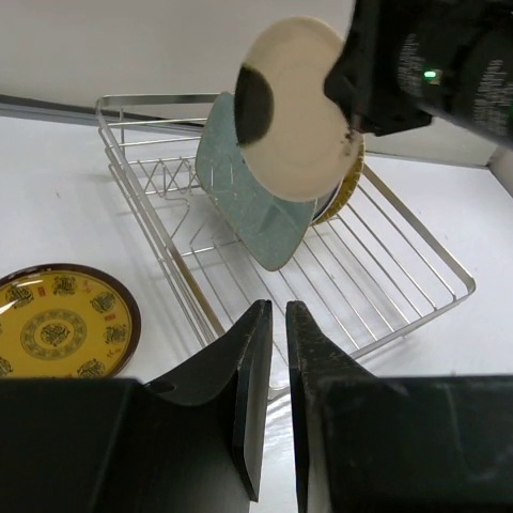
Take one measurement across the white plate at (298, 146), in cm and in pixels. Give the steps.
True span: about 14.8 cm
Edge pixels: (276, 24), (312, 199)
Span in pixels = sqrt((312 - 276)^2 + (199 - 24)^2) = 179 px
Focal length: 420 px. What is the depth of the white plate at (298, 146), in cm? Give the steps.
Depth = focal length * true span / span in pixels = 420 * 14.8 / 179 = 34.7 cm
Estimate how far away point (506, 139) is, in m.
0.186
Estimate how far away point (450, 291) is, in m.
0.622
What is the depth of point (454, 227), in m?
0.752
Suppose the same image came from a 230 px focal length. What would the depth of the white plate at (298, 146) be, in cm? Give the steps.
Depth = focal length * true span / span in pixels = 230 * 14.8 / 179 = 19.0 cm
